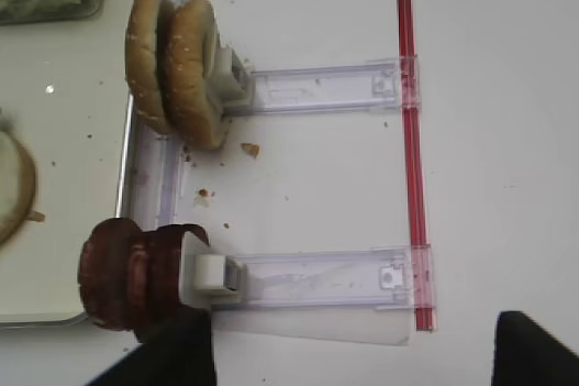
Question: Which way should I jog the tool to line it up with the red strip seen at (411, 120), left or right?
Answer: Right

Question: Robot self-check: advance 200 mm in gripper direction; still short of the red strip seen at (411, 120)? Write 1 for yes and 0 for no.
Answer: 1

